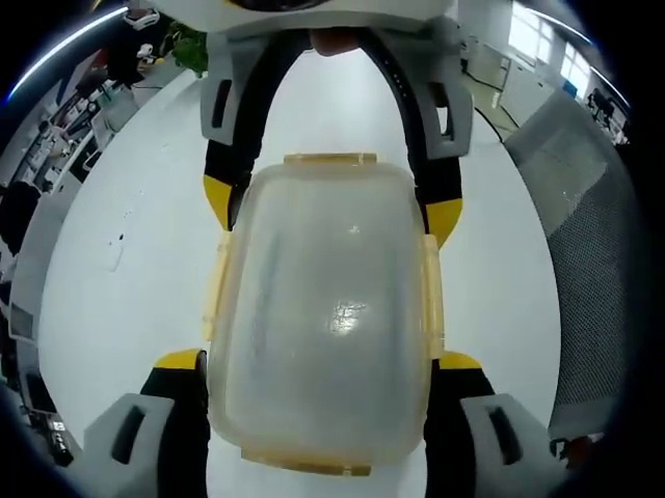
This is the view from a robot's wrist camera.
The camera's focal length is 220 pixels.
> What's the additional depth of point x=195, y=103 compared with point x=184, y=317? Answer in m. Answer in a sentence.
My estimate is 0.221 m.
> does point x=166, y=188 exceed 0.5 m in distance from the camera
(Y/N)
N
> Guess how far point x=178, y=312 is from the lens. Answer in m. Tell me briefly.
Approximately 0.175 m.
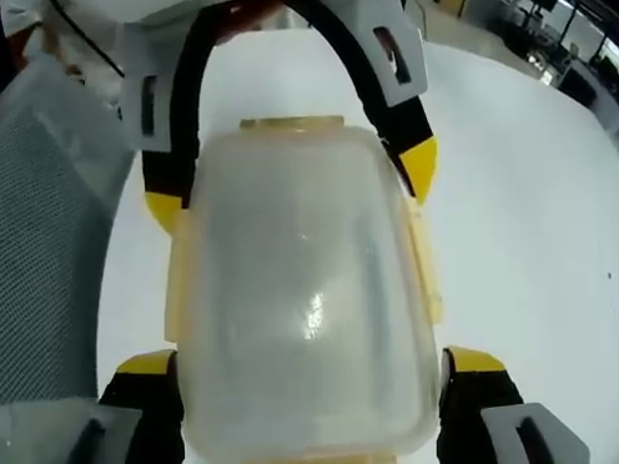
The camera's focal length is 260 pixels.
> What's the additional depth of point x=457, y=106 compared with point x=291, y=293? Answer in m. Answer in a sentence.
My estimate is 0.129 m.
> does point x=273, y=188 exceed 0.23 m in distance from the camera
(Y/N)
N
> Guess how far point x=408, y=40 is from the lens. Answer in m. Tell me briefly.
Approximately 0.078 m.
